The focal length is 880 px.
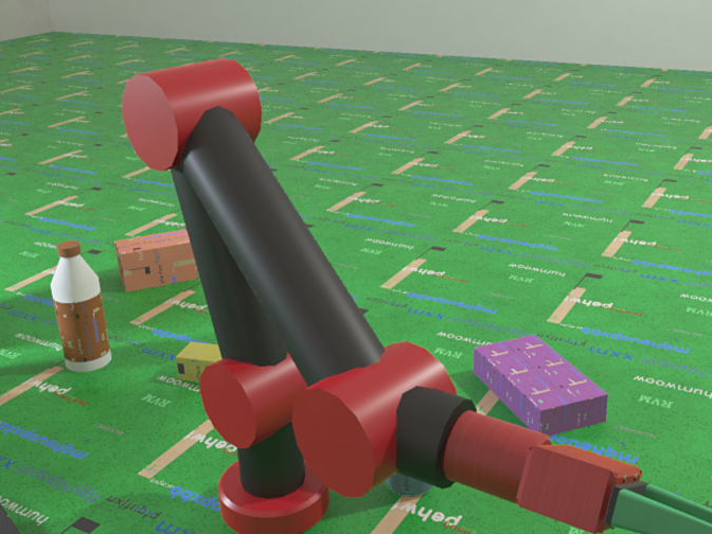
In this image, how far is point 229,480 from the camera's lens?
0.93 m

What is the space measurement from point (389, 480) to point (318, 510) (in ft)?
0.30

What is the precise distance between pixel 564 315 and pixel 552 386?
283 mm

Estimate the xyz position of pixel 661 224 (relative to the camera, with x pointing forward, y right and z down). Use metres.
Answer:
(1.674, 0.582, -0.082)

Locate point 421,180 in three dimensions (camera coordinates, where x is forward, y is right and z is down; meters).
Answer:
(1.979, 0.146, -0.194)

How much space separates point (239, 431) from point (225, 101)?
0.31 m

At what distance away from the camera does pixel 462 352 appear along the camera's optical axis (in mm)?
1241

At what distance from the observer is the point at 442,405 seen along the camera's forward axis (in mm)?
635

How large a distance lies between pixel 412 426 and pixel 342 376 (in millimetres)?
65

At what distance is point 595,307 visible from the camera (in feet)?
4.44

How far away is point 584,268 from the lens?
4.902 ft

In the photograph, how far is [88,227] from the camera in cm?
177.5

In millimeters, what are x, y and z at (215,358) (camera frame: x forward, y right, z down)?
(1175, -187, 122)

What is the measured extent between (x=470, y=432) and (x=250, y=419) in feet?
0.92

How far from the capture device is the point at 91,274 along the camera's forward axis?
1203mm

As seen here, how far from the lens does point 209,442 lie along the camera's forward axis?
3.475 ft

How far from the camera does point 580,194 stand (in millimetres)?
1852

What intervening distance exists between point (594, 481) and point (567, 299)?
0.85m
